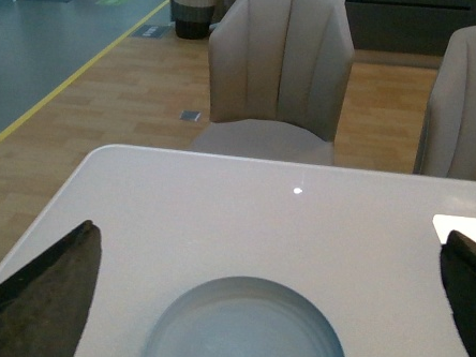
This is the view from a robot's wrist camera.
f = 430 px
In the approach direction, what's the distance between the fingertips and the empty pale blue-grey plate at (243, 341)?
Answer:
0.217 meters
